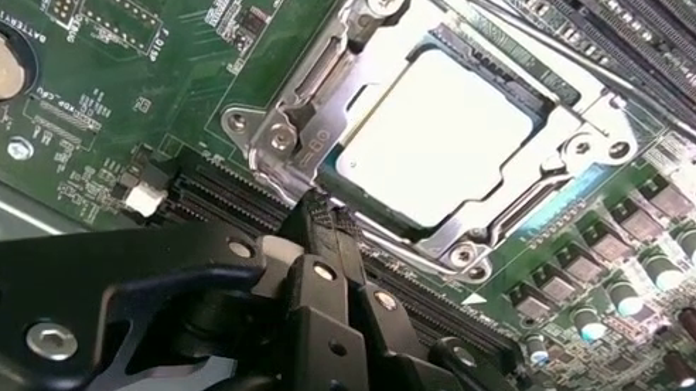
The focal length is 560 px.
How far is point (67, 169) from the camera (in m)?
0.18
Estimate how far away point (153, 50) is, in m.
0.15
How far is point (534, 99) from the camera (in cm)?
14.8
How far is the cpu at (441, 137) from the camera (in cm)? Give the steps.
True size ≈ 4.3 cm
Opposite edges: (388, 206), (486, 81)
Apparent size = √((486 - 388)² + (206 - 81)²) = 159 px
Distance from the camera = focal length · true size / apparent size = 560 · 4.3 / 159 = 15.1 cm
